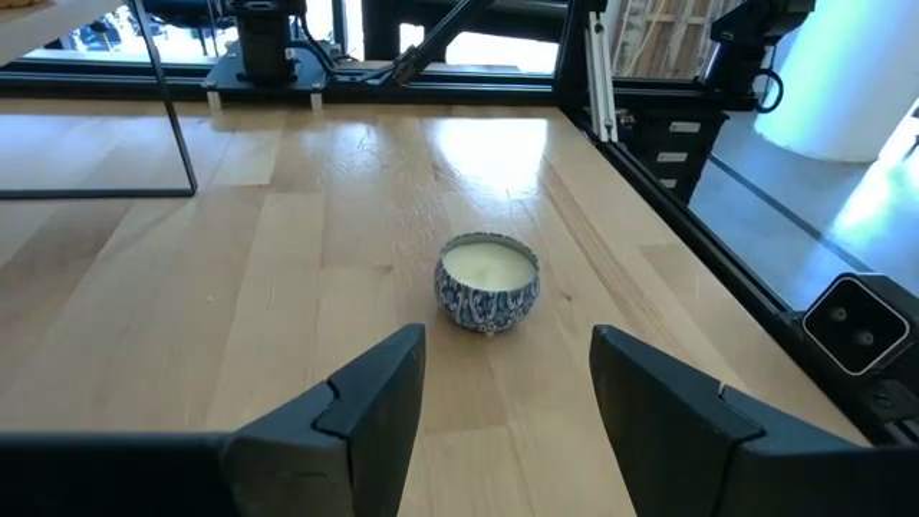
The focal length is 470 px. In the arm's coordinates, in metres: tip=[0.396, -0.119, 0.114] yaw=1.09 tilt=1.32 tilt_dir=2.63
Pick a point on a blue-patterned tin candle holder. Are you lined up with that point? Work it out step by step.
Blue-patterned tin candle holder: at (488, 282)
Spot straight below the gripper: below the picture
Offset right in the picture ≈ 0.012 m
Offset up in the picture ≈ 0.133 m
Picture right, in the arm's axes = (cos(yaw), sin(yaw)) = (cos(1.09), sin(1.09)) = (0.462, 0.887)
Picture up, in the arm's axes = (-sin(yaw), cos(yaw)) = (-0.887, 0.462)
Move = offset right · picture right + offset up · picture up = 0.012 · (0.462, 0.887) + 0.133 · (-0.887, 0.462) = (-0.112, 0.072) m
New position = tip + move = (0.396, -0.119) + (-0.112, 0.072) = (0.284, -0.047) m
Distance to move = √((-0.112)² + 0.072²) = 0.133 m
Lined up (within 0.02 m)? 0.133 ≥ 0.02, so no
